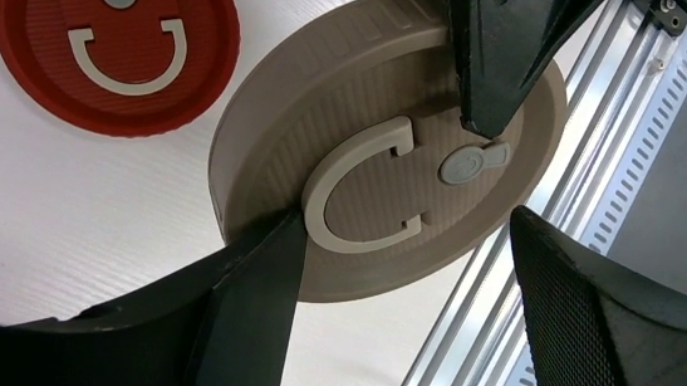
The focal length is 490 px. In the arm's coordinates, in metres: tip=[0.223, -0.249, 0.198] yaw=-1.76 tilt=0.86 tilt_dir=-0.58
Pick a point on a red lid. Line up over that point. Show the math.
Red lid: at (116, 16)
Going straight down, the gripper lands at: (397, 215)
Gap right in the image ≈ -0.093 m
Gap up in the image ≈ 0.083 m
Image right, in the arm's axes = (cos(yaw), sin(yaw)) = (cos(-1.76), sin(-1.76)) = (-0.188, -0.982)
Image up, in the arm's axes = (-sin(yaw), cos(yaw)) = (0.982, -0.188)
Move = gap right * image right + gap up * image up = -0.093 * (-0.188, -0.982) + 0.083 * (0.982, -0.188) = (0.099, 0.076) m
Goal = tip + move = (0.223, -0.249) + (0.099, 0.076) = (0.322, -0.173) m
Distance to move = sqrt(0.099^2 + 0.076^2) = 0.125 m
Already lined up (within 0.02 m)? 0.125 >= 0.02, so no
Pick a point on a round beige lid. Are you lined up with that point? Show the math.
Round beige lid: at (342, 128)
Going straight down, the gripper lands at: (397, 215)
Gap right in the image ≈ -0.023 m
Gap up in the image ≈ 0.028 m
Image right, in the arm's axes = (cos(yaw), sin(yaw)) = (cos(-1.76), sin(-1.76)) = (-0.188, -0.982)
Image up, in the arm's axes = (-sin(yaw), cos(yaw)) = (0.982, -0.188)
Move = gap right * image right + gap up * image up = -0.023 * (-0.188, -0.982) + 0.028 * (0.982, -0.188) = (0.032, 0.017) m
Goal = tip + move = (0.223, -0.249) + (0.032, 0.017) = (0.255, -0.232) m
Distance to move = sqrt(0.032^2 + 0.017^2) = 0.036 m
Lined up (within 0.02 m)? 0.036 >= 0.02, so no
